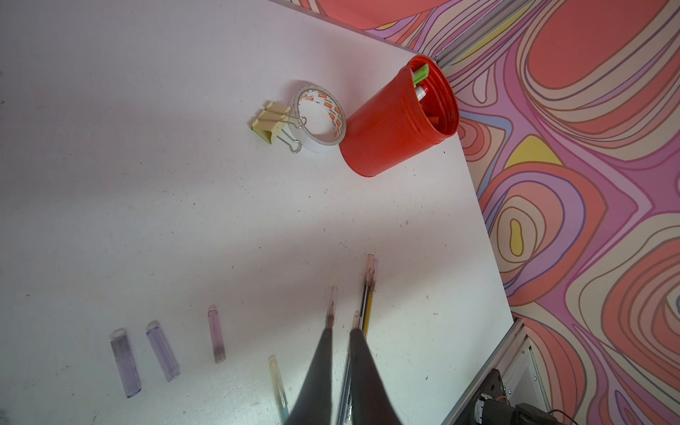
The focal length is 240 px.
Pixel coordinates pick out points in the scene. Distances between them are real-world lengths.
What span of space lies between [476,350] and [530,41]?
0.675 metres

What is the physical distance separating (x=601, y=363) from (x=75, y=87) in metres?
1.004

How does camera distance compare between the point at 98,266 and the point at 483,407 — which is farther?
the point at 483,407

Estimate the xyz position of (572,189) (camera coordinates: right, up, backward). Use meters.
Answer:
(0.523, 0.041, -0.537)

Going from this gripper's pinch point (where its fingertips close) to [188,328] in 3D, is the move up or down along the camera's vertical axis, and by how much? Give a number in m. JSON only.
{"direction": "down", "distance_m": 0.060}

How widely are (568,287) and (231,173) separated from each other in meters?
0.762

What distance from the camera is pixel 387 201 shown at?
43.8cm

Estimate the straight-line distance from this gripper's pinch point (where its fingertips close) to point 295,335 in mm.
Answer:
226

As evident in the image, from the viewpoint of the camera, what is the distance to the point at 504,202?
64.9 cm

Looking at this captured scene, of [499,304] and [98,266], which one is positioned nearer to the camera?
[98,266]

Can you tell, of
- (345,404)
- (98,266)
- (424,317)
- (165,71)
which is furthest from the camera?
(424,317)

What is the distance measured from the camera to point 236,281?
10.52 inches

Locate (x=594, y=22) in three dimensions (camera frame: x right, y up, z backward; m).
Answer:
(0.511, 0.352, -0.478)

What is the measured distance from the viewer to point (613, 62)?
0.466 m

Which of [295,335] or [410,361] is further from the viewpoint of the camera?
[410,361]

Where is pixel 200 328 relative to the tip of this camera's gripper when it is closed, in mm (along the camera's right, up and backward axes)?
(-142, -63, -145)

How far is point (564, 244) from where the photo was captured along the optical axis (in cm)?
56.1

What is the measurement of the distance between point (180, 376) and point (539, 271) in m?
0.765

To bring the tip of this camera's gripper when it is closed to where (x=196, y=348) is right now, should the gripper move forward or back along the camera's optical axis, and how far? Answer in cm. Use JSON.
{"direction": "forward", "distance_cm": 13.9}

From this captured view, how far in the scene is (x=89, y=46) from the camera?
0.774 feet

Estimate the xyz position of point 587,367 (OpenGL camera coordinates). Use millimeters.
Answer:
(583, -353, -563)

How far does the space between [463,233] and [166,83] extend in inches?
23.77

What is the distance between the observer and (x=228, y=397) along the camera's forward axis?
0.241 metres

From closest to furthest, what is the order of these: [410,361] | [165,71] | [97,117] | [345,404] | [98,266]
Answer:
1. [98,266]
2. [97,117]
3. [165,71]
4. [345,404]
5. [410,361]

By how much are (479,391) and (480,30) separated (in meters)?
0.803

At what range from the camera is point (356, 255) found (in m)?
0.371

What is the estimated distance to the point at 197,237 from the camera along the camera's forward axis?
10.01 inches
